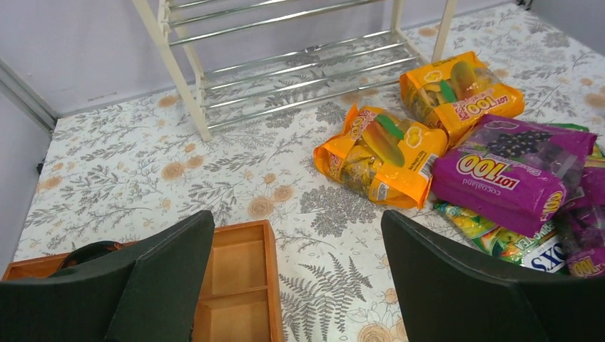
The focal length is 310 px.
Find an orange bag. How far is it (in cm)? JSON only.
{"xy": [377, 158], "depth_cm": 42.1}
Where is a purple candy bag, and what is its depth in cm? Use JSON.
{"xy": [507, 174], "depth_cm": 34.4}
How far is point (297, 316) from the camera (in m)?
0.369
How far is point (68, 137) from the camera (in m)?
0.612
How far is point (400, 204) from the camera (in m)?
0.415
